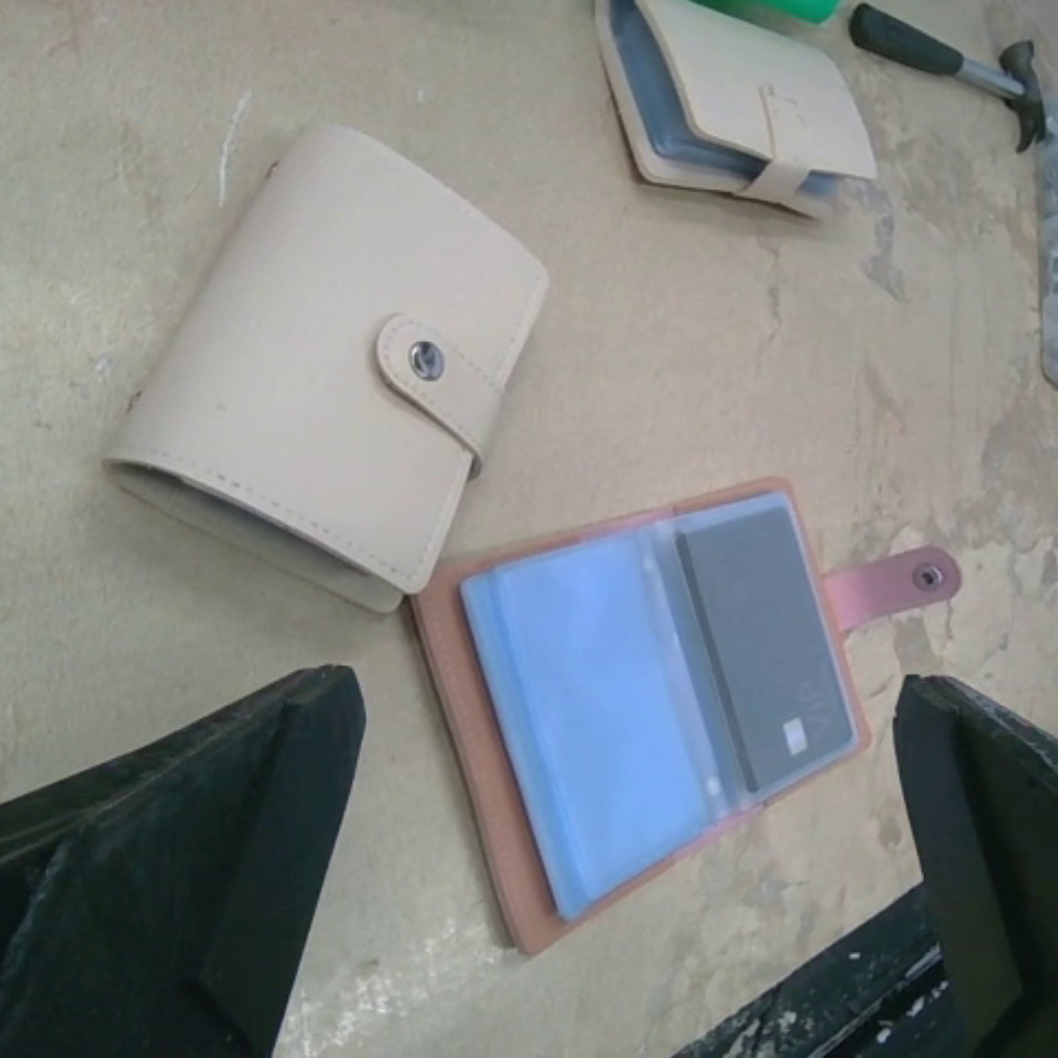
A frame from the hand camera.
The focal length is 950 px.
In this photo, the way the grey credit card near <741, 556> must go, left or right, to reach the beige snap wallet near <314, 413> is left.
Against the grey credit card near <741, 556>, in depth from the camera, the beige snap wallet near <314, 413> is closer.
